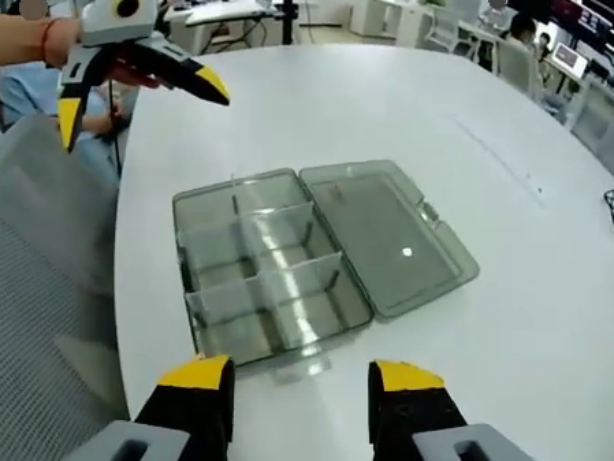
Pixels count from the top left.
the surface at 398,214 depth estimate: 270 mm.
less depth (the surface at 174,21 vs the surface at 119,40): The surface at 119,40.
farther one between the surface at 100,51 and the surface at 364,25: The surface at 364,25.
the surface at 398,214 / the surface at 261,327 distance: 163 mm.
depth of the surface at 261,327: 213 mm.
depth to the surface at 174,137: 379 mm.
